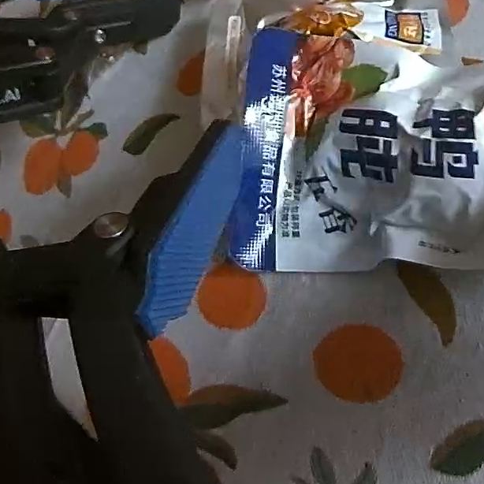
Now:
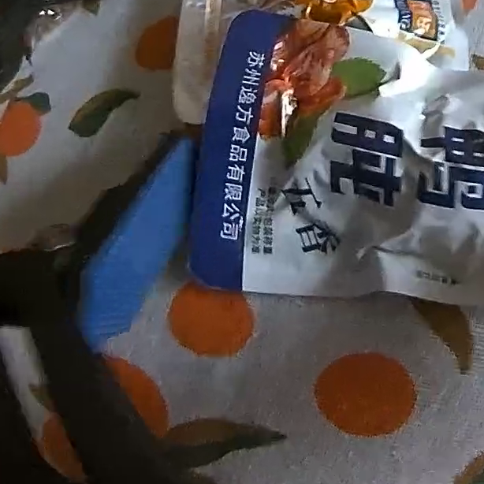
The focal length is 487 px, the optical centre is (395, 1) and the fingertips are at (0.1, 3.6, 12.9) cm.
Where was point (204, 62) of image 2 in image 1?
[226, 87]
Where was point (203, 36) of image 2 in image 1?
[224, 67]
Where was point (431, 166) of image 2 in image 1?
[420, 143]
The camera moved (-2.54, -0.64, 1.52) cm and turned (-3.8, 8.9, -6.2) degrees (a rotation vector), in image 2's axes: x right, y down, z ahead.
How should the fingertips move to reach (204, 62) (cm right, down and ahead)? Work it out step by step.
Same point in image 1: (226, 87)
Lens distortion: noticeable, but triangulation still works here
Corrected for the turn = (226, 87) rotated by (3.8, -8.9, 6.2) degrees = (130, 35)
Shift in x = 130 - 204 = -74 px
Pixels from centre = 130 - 395 = -265 px
Depth = (focal length * move right - pixels from centre * move ahead) / shift = (487 * (-2.54) - (-265) * 1.52) / (-74) = (-1236.98 - (-402.8)) / (-74) = -834.18 / (-74) = 11.3 cm
Right of the camera: about -4.7 cm
Down from the camera: about 1.5 cm
Offset = (right, down, depth) - fingertips = (-4.7, 1.5, 11.3) - (0.1, 3.6, 12.9) = (-4.8, -2.1, -1.6) cm
Would closing now pinch that exact spot? no
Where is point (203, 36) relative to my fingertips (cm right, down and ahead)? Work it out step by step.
Same point in image 1: (224, 67)
Lens distortion: noticeable, but triangulation still works here
Corrected for the turn = (224, 67) rotated by (3.8, -8.9, 6.2) degrees = (130, 14)
Shift in x = 130 - 203 = -73 px
Pixels from centre = 130 - 395 = -265 px
Depth = (focal length * move right - pixels from centre * move ahead) / shift = (487 * (-2.54) - (-265) * 1.52) / (-73) = (-1236.98 - (-402.8)) / (-73) = -834.18 / (-73) = 11.4 cm
Right of the camera: about -4.8 cm
Down from the camera: about 0.9 cm
Offset = (right, down, depth) - fingertips = (-4.8, 0.9, 11.4) - (0.1, 3.6, 12.9) = (-4.9, -2.7, -1.5) cm
Would closing now pinch that exact spot? no
